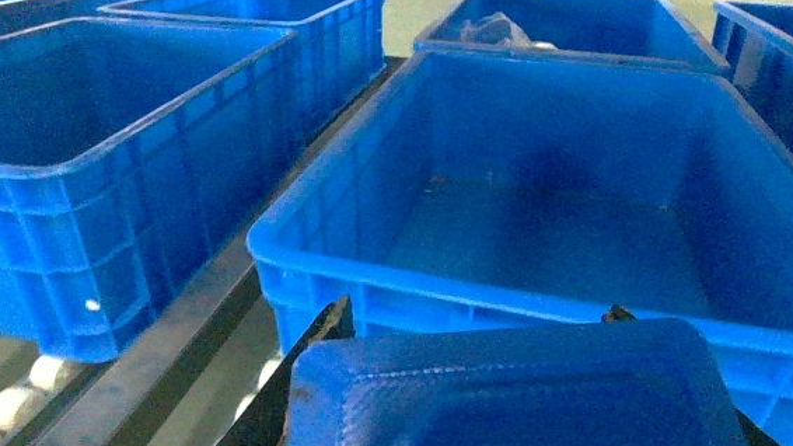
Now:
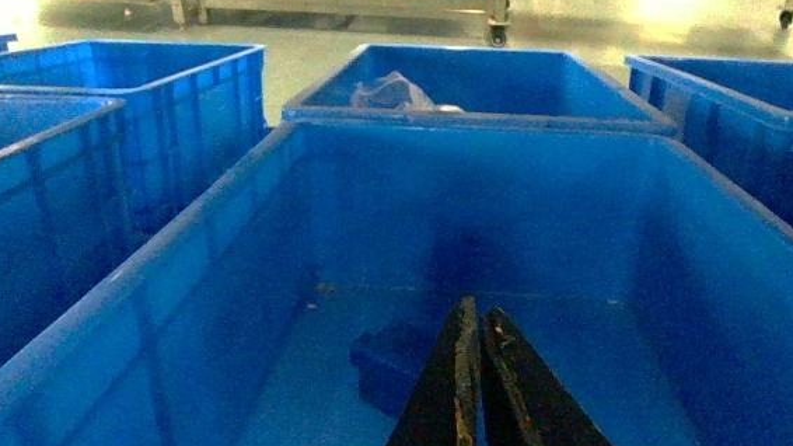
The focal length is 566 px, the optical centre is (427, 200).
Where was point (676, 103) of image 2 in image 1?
[749, 47]
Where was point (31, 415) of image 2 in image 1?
[320, 195]
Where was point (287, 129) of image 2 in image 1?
[420, 57]
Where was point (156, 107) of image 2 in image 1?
[312, 36]
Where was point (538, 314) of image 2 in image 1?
[601, 211]
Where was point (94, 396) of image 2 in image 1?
[337, 197]
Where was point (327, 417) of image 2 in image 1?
[441, 259]
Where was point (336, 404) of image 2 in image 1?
[448, 253]
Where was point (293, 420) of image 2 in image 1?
[418, 259]
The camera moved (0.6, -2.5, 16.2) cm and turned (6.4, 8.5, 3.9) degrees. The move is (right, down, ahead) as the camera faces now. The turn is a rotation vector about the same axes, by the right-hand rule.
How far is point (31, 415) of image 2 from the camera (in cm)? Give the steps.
Same point in image 1: (320, 195)
Lens distortion: small
Without the rotation = (320, 195) rotated by (-6.4, -8.5, -3.9) degrees = (231, 270)
Parallax in x = 231 - 31 = 200 px
Pixels from centre = 231 - 427 = -196 px
Depth = (focal length · move right - pixels from centre · move ahead) / parallax = (566 · 0.6 - (-196) · 16.2) / 200 = (339.6 - (-3175.2)) / 200 = 3514.8 / 200 = 17.6 cm
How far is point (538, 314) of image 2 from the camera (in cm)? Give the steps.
Same point in image 1: (601, 211)
Lens distortion: small
Without the rotation = (601, 211) rotated by (-6.4, -8.5, -3.9) degrees = (516, 264)
Parallax in y = 264 - 314 = -50 px
Pixels from centre = 264 - 200 = 64 px
Depth = (focal length · move down - pixels from centre · move ahead) / parallax = (566 · (-2.5) - 64 · 16.2) / (-50) = (-1415 - 1036.8) / (-50) = -2451.8 / (-50) = 49.0 cm
